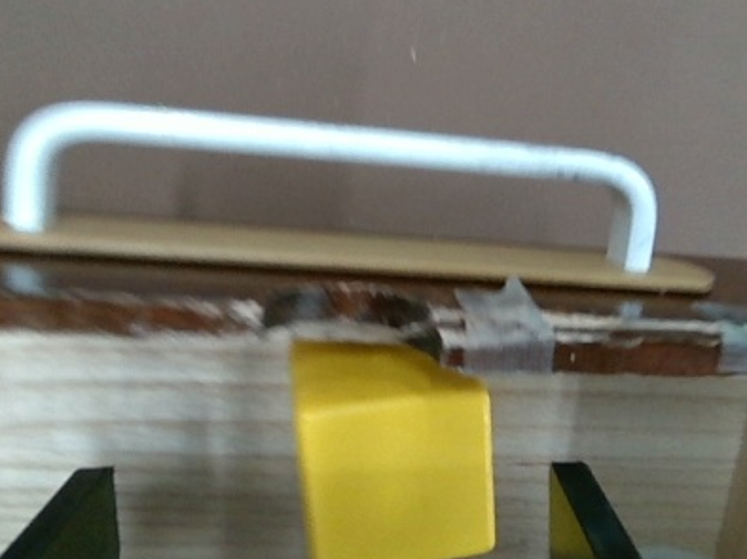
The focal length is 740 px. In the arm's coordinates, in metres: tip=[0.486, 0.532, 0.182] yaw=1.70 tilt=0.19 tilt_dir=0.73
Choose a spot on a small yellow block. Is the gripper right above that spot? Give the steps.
Small yellow block: at (393, 427)
Spot straight below the gripper: (334, 468)
Offset right in the picture ≈ 0.014 m
Offset up in the picture ≈ 0.009 m
Picture right, in the arm's axes = (cos(yaw), sin(yaw)) = (cos(1.70), sin(1.70)) = (-0.129, 0.992)
Picture up, in the arm's axes = (-sin(yaw), cos(yaw)) = (-0.992, -0.129)
Move = offset right * picture right + offset up * picture up = 0.014 * (-0.129, 0.992) + 0.009 * (-0.992, -0.129) = (-0.011, 0.013) m
New position = tip + move = (0.486, 0.532) + (-0.011, 0.013) = (0.475, 0.545) m
Distance to move = sqrt((-0.011)^2 + 0.013^2) = 0.017 m
Lined up (within 0.02 m)? 0.017 < 0.02, so yes
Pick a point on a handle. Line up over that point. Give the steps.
Handle: at (57, 127)
Spot straight below the gripper: (334, 468)
Offset right in the picture ≈ -0.060 m
Offset up in the picture ≈ 0.075 m
Picture right, in the arm's axes = (cos(yaw), sin(yaw)) = (cos(1.70), sin(1.70)) = (-0.129, 0.992)
Picture up, in the arm's axes = (-sin(yaw), cos(yaw)) = (-0.992, -0.129)
Move = offset right * picture right + offset up * picture up = -0.060 * (-0.129, 0.992) + 0.075 * (-0.992, -0.129) = (-0.067, -0.069) m
New position = tip + move = (0.486, 0.532) + (-0.067, -0.069) = (0.419, 0.463) m
Distance to move = sqrt((-0.067)^2 + (-0.069)^2) = 0.096 m
Lined up before the move (within 0.02 m)? 0.096 >= 0.02, so no
